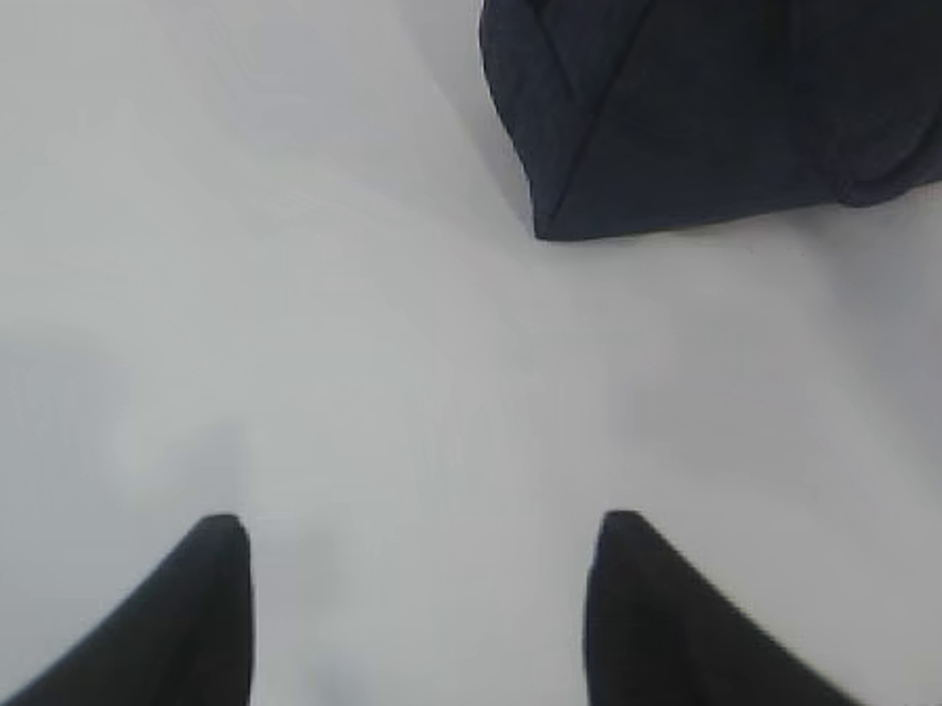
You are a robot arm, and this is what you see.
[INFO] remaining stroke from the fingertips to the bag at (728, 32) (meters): 0.212
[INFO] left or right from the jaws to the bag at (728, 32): right
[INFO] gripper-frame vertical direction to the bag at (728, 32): up
